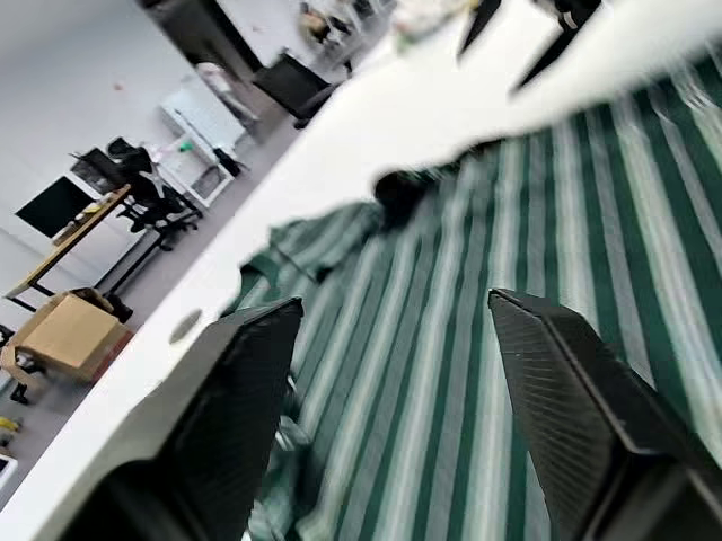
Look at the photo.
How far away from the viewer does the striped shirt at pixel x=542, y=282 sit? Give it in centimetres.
The striped shirt at pixel x=542, y=282 sits about 20.6 centimetres away.
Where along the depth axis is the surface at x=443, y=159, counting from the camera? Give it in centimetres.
It's 36.4 centimetres away.
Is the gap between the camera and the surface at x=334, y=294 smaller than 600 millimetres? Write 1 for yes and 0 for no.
1
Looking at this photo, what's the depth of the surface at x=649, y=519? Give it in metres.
0.048 metres, roughly.
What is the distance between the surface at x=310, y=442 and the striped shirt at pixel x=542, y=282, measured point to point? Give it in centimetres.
Straight line: 17.8 centimetres.
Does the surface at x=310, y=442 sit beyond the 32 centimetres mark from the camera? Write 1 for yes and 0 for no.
0
